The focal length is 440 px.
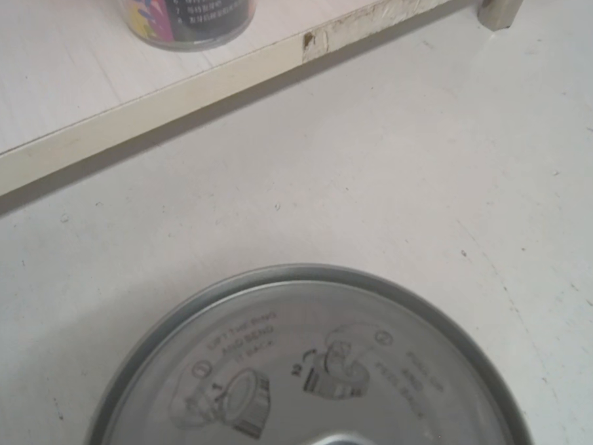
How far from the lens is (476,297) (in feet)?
0.642

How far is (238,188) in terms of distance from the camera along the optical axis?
213 mm

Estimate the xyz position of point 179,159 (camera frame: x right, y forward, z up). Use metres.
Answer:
(-0.058, 0.218, 0.030)

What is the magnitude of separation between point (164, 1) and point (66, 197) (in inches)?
4.15

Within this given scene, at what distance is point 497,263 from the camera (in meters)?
0.205

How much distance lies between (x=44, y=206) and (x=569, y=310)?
238 mm

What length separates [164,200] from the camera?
8.15 inches

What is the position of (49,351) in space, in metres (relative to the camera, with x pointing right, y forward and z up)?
(-0.096, 0.171, -0.047)

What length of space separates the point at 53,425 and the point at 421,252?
0.529 ft

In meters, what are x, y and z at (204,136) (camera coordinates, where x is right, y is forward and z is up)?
(-0.048, 0.227, 0.042)

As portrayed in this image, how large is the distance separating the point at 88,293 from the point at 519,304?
0.184 meters

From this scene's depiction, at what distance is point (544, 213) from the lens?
0.724ft

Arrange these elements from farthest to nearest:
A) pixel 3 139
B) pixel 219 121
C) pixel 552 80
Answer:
pixel 552 80, pixel 219 121, pixel 3 139

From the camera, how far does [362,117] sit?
243mm

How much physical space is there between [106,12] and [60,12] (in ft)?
0.059

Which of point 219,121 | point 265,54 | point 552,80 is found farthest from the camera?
point 552,80

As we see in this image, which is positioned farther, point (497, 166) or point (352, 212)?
point (497, 166)

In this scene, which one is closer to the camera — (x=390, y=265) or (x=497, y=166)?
(x=390, y=265)

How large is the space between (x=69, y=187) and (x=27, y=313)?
58mm

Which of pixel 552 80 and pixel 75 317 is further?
pixel 552 80

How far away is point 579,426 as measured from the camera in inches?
6.81

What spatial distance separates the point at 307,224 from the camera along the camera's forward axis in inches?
8.13

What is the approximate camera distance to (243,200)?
0.690 feet
